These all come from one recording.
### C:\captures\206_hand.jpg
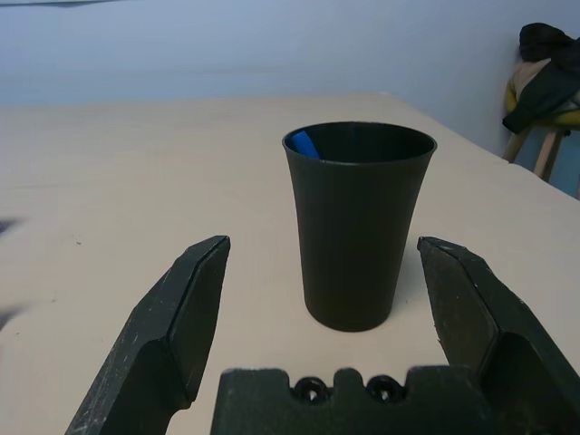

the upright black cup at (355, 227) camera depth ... 192 millimetres.
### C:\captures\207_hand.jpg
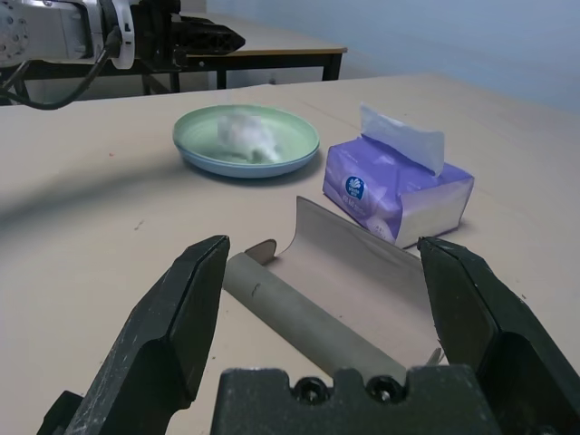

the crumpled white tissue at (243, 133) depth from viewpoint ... 457 millimetres.
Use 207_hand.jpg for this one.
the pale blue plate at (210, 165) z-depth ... 402 millimetres.
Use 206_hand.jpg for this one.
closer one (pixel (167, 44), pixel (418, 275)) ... Pixel (418, 275).
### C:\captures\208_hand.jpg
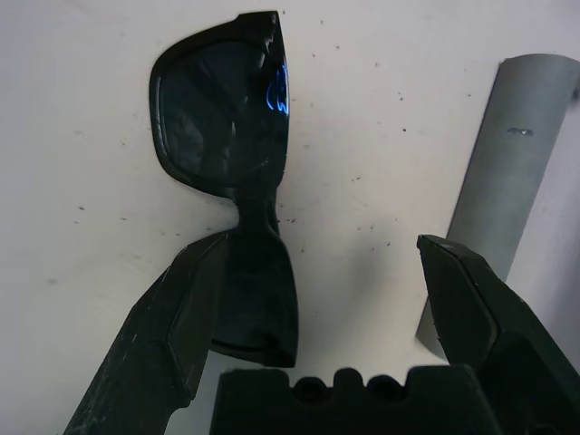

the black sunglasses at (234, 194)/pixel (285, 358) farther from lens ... Pixel (285, 358).
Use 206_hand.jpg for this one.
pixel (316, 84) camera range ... 1236 millimetres.
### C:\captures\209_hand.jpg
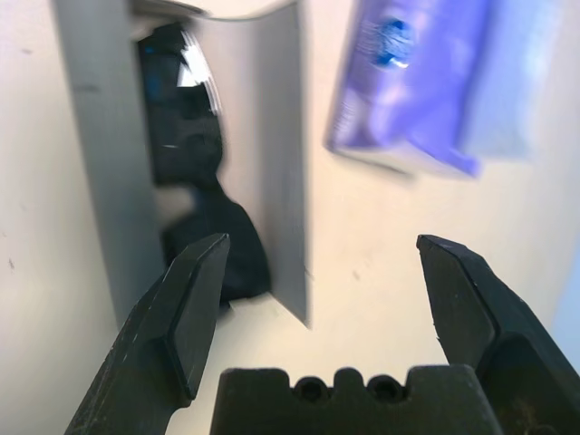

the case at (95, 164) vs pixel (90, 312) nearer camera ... The case at (95, 164).
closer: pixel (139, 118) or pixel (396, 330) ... Pixel (139, 118).
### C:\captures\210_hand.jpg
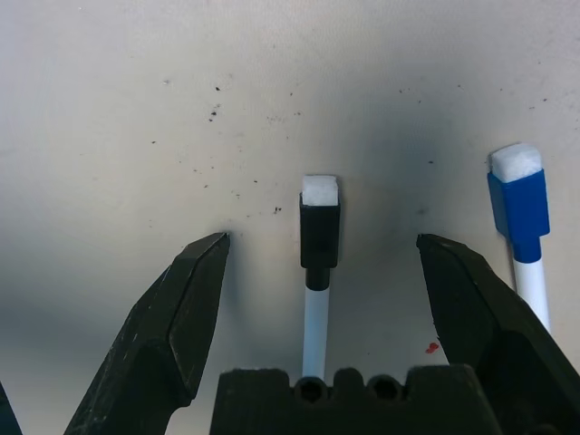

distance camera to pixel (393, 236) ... 129 millimetres.
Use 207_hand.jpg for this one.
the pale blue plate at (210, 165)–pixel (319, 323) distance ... 242 millimetres.
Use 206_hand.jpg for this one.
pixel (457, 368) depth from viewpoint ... 63 millimetres.
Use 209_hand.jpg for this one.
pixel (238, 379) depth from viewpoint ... 62 millimetres.
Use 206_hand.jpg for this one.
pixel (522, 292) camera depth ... 263 millimetres.
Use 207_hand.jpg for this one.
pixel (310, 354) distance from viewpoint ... 228 millimetres.
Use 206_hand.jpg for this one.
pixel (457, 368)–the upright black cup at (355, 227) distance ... 131 millimetres.
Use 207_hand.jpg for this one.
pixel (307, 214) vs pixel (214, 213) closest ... Pixel (307, 214).
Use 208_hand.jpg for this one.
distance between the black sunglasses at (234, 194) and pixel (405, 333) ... 131 millimetres.
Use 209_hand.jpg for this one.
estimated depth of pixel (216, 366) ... 223 millimetres.
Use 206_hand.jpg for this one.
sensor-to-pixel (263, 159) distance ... 532 millimetres.
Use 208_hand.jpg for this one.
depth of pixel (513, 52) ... 174 millimetres.
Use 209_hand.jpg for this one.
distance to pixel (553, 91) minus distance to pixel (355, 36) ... 267 millimetres.
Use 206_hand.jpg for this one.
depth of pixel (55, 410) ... 187 millimetres.
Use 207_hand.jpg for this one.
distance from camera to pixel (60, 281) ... 260 millimetres.
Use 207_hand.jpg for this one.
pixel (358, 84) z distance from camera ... 905 millimetres.
